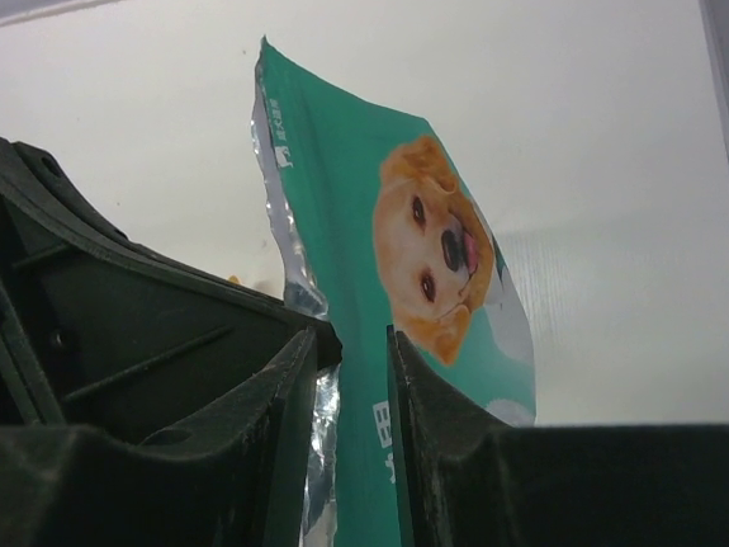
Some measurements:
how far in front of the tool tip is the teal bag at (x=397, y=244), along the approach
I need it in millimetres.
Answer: 76 mm.
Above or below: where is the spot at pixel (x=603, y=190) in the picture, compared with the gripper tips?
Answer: Above.
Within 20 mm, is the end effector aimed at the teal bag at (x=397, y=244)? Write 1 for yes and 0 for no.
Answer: 0
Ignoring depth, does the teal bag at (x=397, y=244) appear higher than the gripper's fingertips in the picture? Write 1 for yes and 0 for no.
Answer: 1.
